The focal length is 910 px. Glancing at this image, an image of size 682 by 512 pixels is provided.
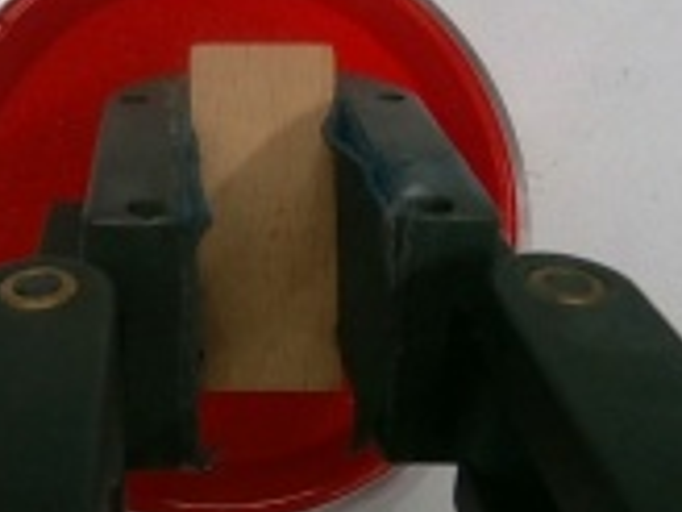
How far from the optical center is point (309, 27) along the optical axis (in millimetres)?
117

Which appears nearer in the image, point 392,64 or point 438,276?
point 438,276

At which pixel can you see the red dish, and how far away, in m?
(14, 131), 0.109 m

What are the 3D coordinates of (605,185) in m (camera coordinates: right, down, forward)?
(0.038, -0.010, 0.138)

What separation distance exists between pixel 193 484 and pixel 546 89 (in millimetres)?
76

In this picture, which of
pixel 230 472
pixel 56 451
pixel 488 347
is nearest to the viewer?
pixel 56 451

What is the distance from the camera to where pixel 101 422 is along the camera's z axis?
6.2 cm

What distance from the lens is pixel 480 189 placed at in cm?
8.5

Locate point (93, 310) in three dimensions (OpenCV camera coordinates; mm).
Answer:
(-20, 4, 73)

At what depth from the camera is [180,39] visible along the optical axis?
11.4 centimetres

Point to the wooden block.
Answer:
[268, 214]

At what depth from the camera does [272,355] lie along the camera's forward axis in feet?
0.329

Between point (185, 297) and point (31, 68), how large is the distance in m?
0.046

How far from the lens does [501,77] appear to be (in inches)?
5.33

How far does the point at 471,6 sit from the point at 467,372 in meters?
0.068

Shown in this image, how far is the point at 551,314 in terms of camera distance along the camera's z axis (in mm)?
78

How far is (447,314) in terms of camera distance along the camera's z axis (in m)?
0.084

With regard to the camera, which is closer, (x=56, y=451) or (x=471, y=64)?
(x=56, y=451)
